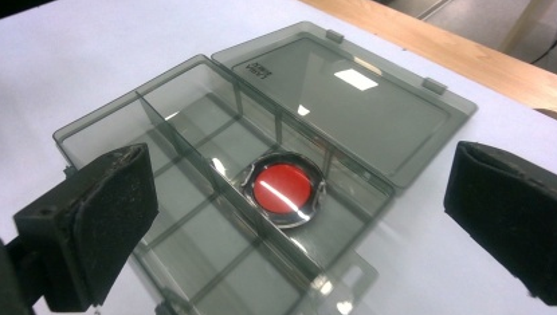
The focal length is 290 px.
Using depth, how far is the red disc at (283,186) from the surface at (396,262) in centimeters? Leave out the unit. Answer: 8.8
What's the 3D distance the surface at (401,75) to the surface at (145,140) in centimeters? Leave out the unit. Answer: 24.5
